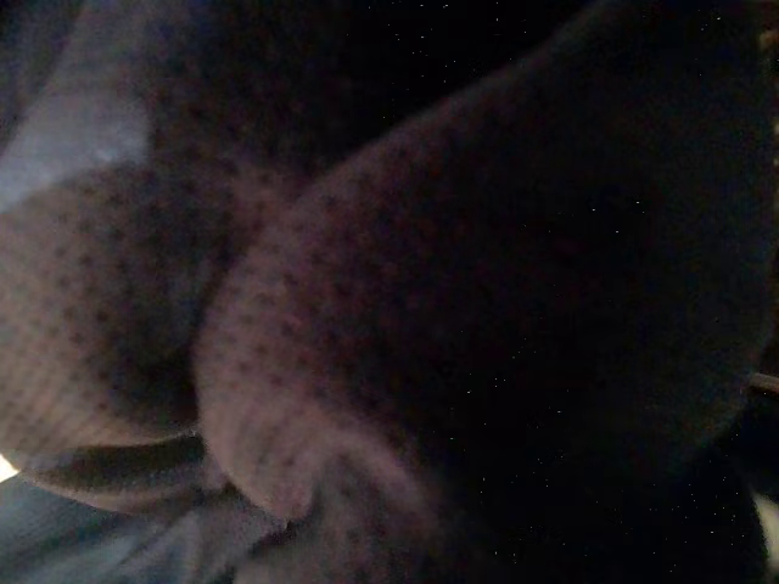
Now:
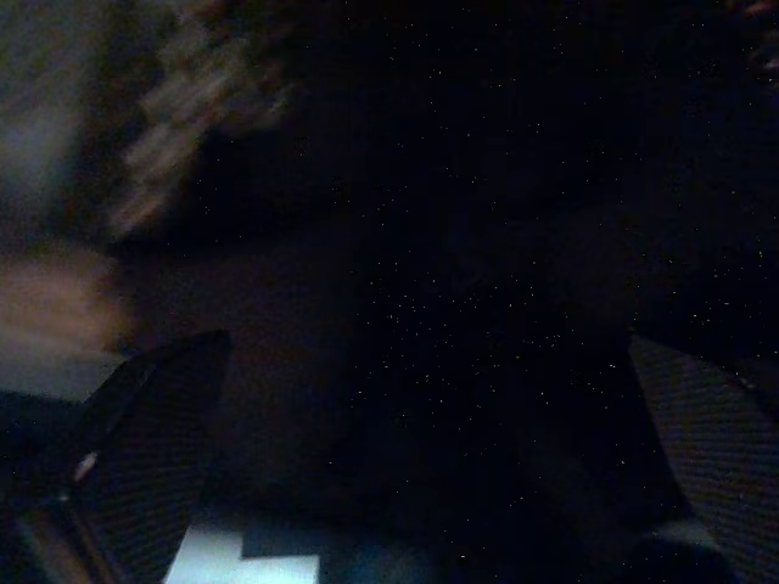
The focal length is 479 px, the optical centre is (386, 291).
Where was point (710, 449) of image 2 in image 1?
on the gripper
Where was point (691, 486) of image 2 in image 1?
on the gripper
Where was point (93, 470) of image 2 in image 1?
on the gripper
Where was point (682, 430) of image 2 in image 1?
on the gripper
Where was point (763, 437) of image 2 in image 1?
on the gripper
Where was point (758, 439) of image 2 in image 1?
on the gripper
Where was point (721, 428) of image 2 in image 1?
on the gripper
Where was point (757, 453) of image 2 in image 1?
on the gripper
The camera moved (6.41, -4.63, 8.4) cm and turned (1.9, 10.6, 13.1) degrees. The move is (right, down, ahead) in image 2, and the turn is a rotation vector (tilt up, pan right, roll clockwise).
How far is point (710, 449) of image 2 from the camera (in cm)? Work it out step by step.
Match in image 1: it moves with the camera, so can't triangulate
Depth ≈ 8.0 cm
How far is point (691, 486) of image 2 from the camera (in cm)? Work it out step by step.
Match in image 1: it moves with the camera, so can't triangulate
Depth ≈ 8.4 cm
